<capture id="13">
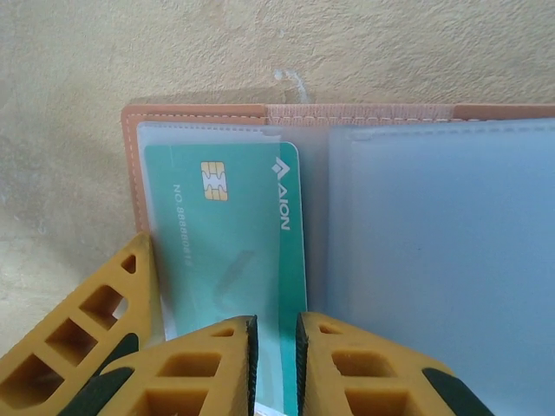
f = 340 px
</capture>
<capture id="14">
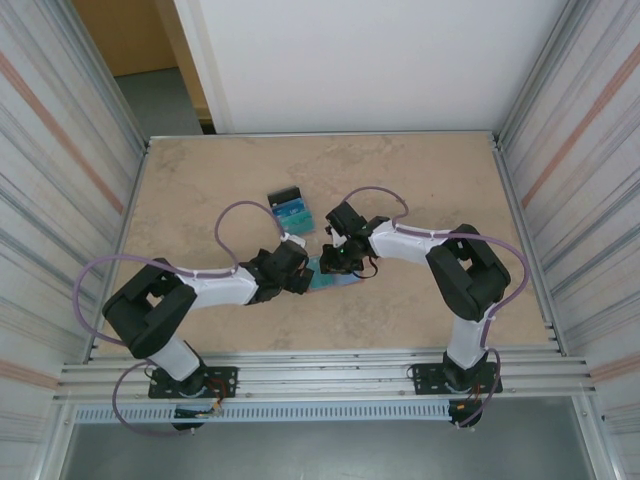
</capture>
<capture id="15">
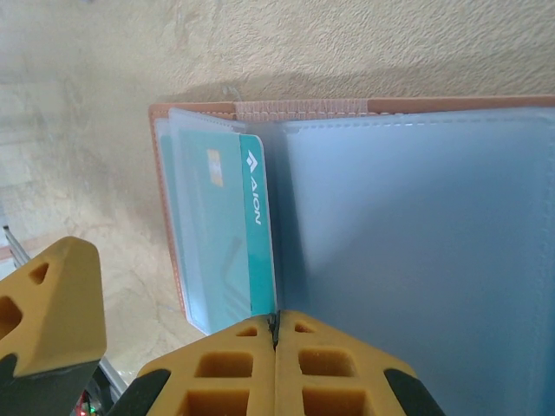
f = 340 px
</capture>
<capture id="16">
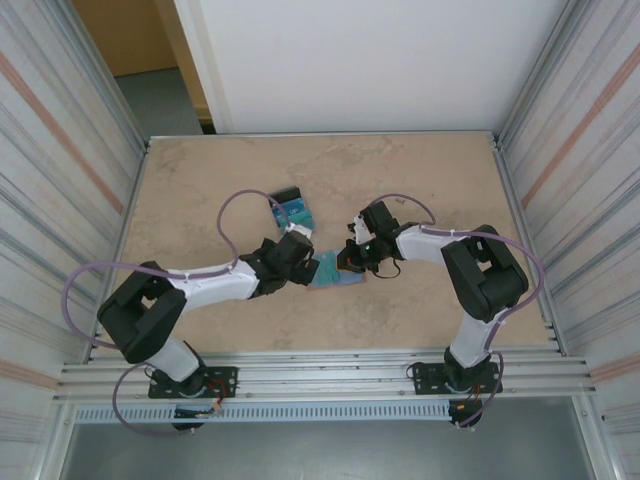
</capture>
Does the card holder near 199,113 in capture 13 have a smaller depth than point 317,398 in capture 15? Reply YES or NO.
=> NO
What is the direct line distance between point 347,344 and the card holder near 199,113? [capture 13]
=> roughly 7.7 centimeters
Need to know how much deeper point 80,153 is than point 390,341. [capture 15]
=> roughly 13.5 centimeters
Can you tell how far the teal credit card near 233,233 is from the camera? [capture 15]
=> roughly 10.8 centimeters
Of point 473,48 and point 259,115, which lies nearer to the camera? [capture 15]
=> point 473,48
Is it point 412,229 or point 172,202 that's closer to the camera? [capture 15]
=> point 412,229
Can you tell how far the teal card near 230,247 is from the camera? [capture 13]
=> roughly 9.6 centimeters
